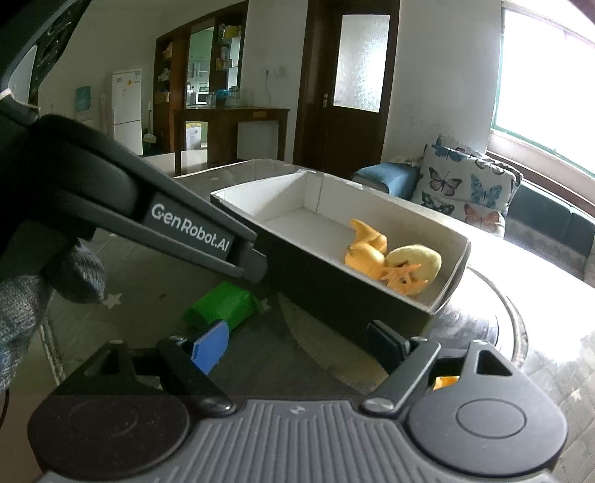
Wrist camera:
(1) Q: distance between the surface at (146, 111) and the surface at (414, 41)?
Solution: 4.05 meters
(2) please estimate depth for the surface at (193, 150)
Solution: 3.84 meters
(3) I want the one farther from the camera, the surface at (146, 111) or the surface at (414, 41).
Solution: The surface at (146, 111)
